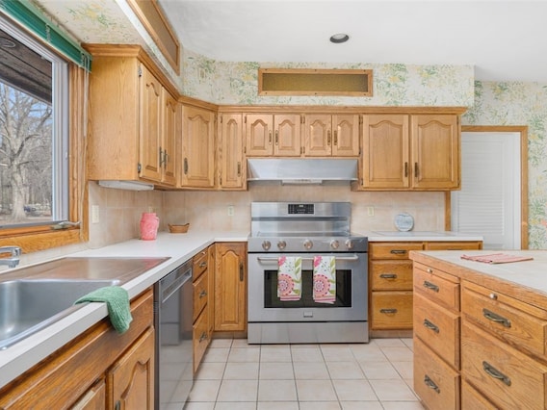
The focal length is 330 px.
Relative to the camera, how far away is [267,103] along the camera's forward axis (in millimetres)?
3055

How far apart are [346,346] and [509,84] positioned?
3.27 meters

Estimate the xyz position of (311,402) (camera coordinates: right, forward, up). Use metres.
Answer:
(0.22, 1.90, -1.15)

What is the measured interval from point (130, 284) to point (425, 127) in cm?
291

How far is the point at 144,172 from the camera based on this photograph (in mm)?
2070

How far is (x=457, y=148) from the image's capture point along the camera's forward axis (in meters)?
3.09

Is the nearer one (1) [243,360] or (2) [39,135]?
(2) [39,135]

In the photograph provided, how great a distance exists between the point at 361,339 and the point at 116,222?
2.14 metres

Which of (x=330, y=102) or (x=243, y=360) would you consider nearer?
(x=243, y=360)

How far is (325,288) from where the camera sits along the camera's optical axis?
267 cm

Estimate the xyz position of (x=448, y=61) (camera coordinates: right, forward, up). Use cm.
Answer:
(164, 304, 135)

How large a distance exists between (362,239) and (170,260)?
5.59ft

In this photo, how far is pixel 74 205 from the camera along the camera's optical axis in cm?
189

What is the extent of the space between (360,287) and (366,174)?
1036 millimetres

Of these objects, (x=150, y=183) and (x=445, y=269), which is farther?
(x=150, y=183)

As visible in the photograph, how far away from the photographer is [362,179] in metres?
3.06

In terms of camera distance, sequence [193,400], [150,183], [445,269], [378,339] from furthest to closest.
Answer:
1. [378,339]
2. [150,183]
3. [193,400]
4. [445,269]

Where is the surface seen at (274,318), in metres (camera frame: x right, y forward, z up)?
(0.01, 2.71, -0.94)

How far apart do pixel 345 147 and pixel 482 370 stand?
214cm

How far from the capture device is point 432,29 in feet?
8.26

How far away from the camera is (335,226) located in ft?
10.8

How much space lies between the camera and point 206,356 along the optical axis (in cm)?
250

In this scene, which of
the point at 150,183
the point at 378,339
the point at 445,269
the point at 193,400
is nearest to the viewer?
the point at 445,269
